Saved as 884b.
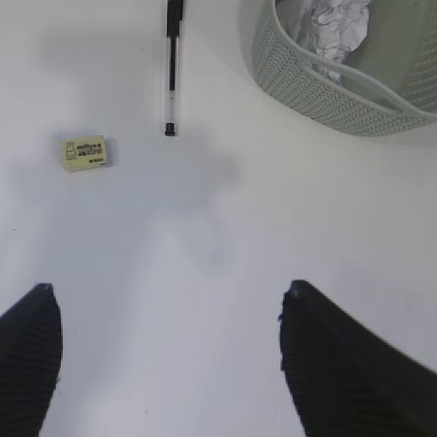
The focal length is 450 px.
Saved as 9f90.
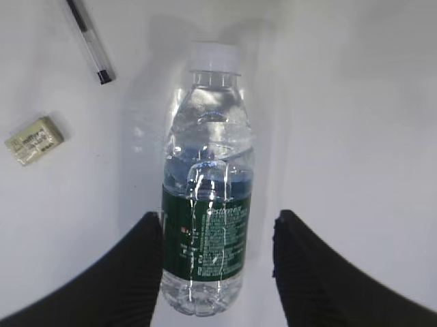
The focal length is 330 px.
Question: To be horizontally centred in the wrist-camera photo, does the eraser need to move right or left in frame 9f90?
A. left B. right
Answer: B.

